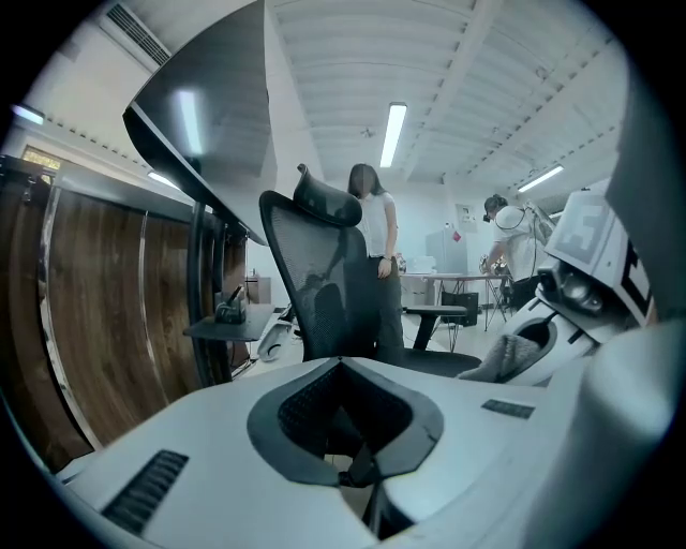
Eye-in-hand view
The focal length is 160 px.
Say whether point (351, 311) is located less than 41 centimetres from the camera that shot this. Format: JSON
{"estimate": false}
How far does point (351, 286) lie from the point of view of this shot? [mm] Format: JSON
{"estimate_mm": 600}
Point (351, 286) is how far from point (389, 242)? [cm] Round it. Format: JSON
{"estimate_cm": 73}
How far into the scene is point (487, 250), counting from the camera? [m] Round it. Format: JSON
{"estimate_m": 3.50}
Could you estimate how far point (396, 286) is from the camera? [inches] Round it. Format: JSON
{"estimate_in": 48}
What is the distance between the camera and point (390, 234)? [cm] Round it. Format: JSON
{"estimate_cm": 119}
